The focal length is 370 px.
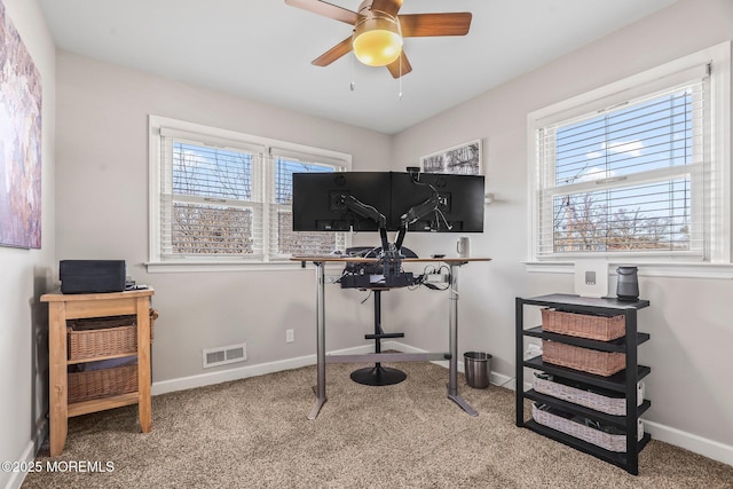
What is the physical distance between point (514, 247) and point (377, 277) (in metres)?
1.15

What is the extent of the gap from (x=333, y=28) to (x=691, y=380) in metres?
2.89

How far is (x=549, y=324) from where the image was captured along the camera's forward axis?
7.40 ft

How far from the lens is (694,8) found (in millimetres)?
2049

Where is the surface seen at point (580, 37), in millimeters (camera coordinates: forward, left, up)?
(2418, -1378, 1337)

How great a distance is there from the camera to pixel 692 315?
2.05m

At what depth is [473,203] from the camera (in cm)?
276

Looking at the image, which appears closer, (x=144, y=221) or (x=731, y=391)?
(x=731, y=391)

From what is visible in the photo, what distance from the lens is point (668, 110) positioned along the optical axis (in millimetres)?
2188

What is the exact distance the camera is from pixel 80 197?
103 inches

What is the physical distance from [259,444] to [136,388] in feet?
2.85

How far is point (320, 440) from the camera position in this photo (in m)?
2.17

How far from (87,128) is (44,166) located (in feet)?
1.76

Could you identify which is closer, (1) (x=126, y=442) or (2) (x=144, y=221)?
(1) (x=126, y=442)

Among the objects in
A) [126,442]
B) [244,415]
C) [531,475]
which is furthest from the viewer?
[244,415]

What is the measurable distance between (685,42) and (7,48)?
3309 mm

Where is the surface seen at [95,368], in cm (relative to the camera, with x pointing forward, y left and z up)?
(226, 163, -75)

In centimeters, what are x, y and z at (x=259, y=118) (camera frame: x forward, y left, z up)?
(342, 98, 115)

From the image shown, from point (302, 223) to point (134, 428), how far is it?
5.35ft

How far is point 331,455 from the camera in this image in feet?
6.59

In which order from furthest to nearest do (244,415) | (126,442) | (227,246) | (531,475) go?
(227,246) → (244,415) → (126,442) → (531,475)

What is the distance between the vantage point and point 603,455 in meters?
1.93

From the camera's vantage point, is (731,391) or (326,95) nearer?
(731,391)
